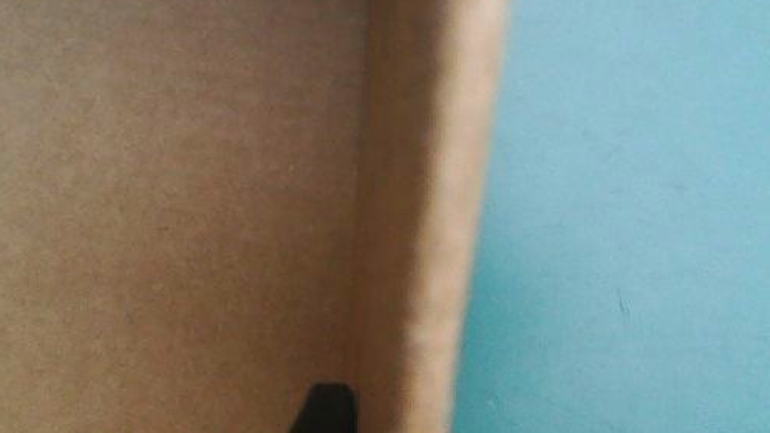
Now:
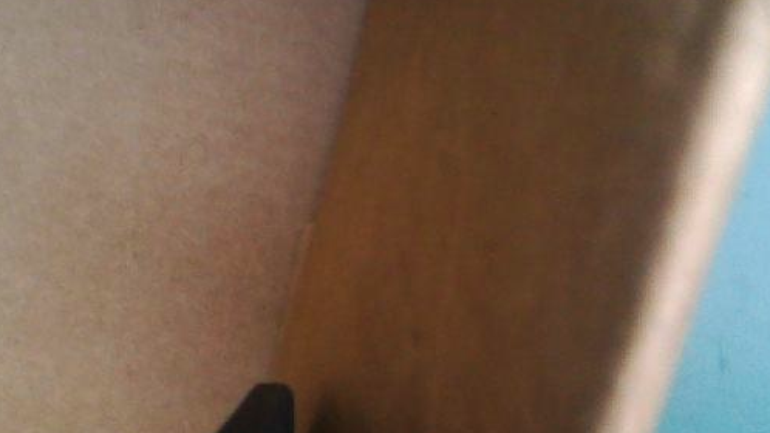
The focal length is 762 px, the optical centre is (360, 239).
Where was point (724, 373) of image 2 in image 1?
[619, 322]
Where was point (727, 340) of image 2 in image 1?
[617, 298]
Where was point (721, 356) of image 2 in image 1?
[615, 310]
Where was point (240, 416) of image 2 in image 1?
on the gripper
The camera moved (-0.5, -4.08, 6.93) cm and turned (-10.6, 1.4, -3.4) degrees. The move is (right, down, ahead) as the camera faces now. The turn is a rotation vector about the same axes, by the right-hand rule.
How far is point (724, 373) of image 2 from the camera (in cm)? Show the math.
Match in image 1: (619, 322)
Lens distortion: small
With the camera's turn undone = (619, 322) rotated by (10.6, -1.4, 3.4) degrees = (596, 195)
Disparity in y = 195 - 373 = -178 px
Pixels from centre = 195 - 239 = -44 px
Depth = (focal length * move down - pixels from centre * move ahead) / disparity = (762 * (-4.08) - (-44) * 6.93) / (-178) = (-3108.96 - (-304.92)) / (-178) = -2804.04 / (-178) = 15.8 cm
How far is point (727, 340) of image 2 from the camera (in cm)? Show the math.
Match in image 1: (617, 298)
Lens distortion: small
With the camera's turn undone = (617, 298) rotated by (10.6, -1.4, 3.4) degrees = (597, 171)
Disparity in y = 171 - 340 = -169 px
Pixels from centre = 171 - 239 = -68 px
Depth = (focal length * move down - pixels from centre * move ahead) / disparity = (762 * (-4.08) - (-68) * 6.93) / (-169) = (-3108.96 - (-471.24)) / (-169) = -2637.72 / (-169) = 15.6 cm
